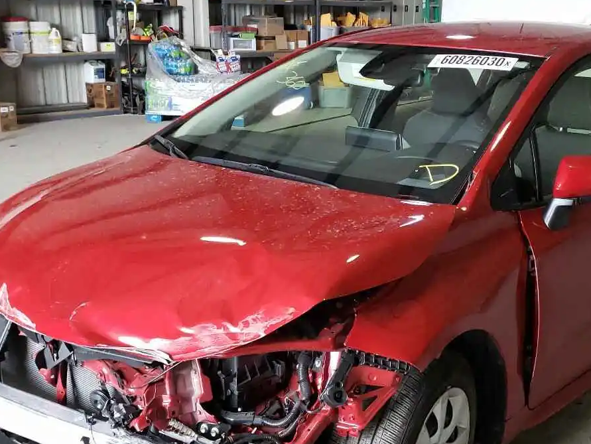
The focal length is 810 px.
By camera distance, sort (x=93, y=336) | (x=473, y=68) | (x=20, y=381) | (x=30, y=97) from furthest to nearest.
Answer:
(x=30, y=97) → (x=473, y=68) → (x=20, y=381) → (x=93, y=336)

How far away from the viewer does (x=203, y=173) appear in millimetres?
2473

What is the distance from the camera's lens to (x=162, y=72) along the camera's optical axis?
9927 millimetres

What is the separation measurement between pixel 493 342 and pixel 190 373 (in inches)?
31.6

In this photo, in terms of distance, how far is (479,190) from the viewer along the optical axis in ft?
7.00

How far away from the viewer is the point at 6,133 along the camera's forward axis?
354 inches

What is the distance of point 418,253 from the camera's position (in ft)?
6.13

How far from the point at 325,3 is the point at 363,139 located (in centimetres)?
1038

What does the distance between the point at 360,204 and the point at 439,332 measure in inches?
17.1

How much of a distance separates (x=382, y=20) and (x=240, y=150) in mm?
11363

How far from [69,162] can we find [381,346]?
6119 millimetres

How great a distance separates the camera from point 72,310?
1822mm

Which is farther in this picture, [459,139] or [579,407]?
[579,407]

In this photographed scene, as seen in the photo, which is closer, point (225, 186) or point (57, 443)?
point (57, 443)

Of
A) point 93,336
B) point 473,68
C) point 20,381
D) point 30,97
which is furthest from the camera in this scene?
point 30,97

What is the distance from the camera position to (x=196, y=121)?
297 centimetres

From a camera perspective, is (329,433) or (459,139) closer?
(329,433)

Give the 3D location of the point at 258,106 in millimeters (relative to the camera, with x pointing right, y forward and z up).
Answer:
(-128, 2925, 408)

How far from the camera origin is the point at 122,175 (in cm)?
254

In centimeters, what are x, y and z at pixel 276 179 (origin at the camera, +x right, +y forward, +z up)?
(-5, 237, 12)

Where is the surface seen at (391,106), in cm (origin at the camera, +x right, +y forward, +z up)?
(31, 263, 37)

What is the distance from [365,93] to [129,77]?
8207mm

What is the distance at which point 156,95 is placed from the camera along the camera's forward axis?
10.00m
